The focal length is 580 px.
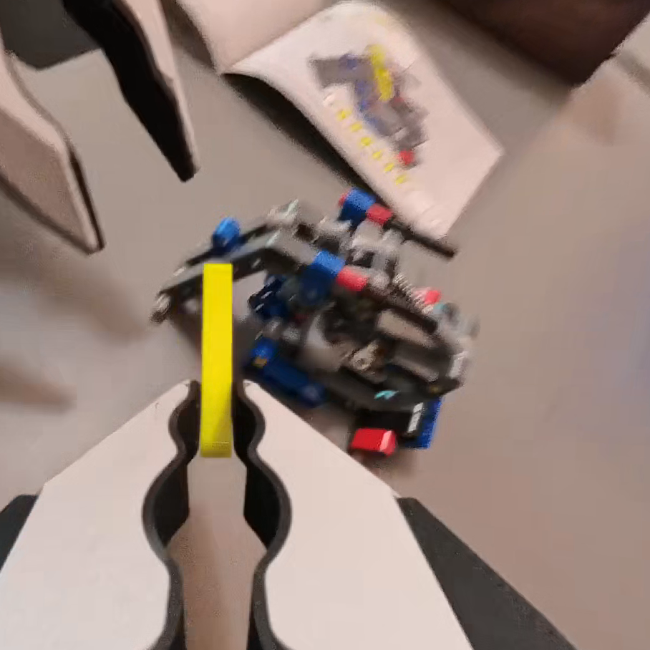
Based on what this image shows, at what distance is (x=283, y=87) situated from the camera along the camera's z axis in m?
0.29

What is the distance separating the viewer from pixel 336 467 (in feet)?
0.33

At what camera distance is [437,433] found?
23.7 cm

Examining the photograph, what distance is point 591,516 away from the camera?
25.0 cm

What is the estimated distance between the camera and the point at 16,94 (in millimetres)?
128

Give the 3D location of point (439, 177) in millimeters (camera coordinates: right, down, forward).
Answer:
(52, -68, 329)

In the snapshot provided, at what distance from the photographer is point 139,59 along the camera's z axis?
0.16 metres

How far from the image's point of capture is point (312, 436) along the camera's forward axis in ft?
0.36

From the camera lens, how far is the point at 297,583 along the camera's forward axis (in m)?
0.07

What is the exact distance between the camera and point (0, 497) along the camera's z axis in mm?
145
